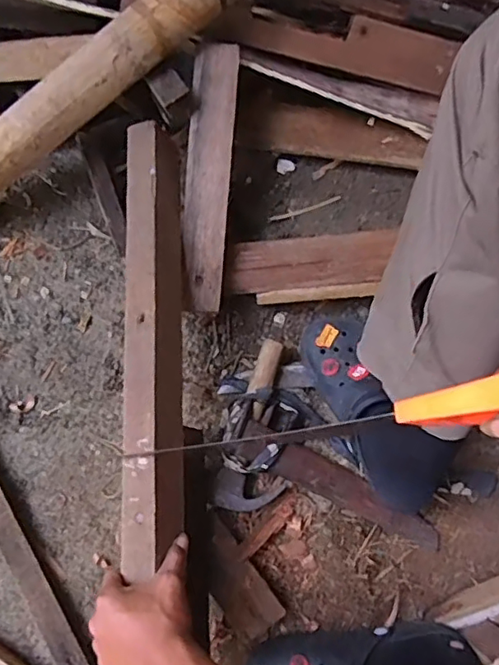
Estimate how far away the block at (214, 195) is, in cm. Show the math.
Endpoints: (217, 43), (196, 313)
Real span ≈ 32.4 cm
Apparent span = √((217 − 196)² + (313 − 43)²) = 271 px
Focal length ≈ 580 px
Distance = focal length × real span ÷ apparent span = 580 × 32.4 ÷ 271 = 69.3 cm
